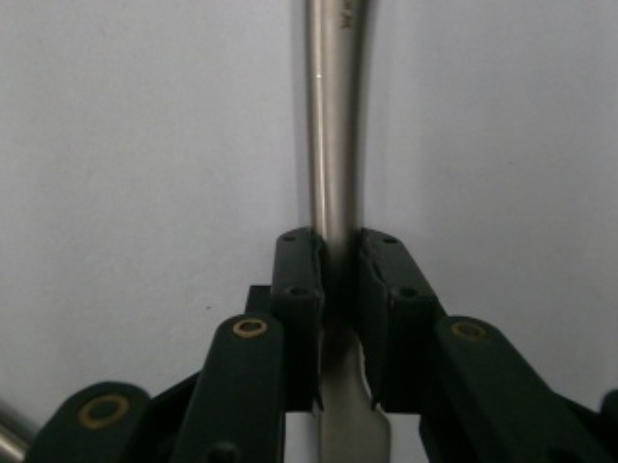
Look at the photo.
In camera coordinates, point (375, 43) has a depth of 9.2 centimeters.
The distance from the camera to the steel handle at (333, 145) comes out to 8.7 centimeters.
Looking through the camera, point (377, 224) is about 9.4 centimeters away.
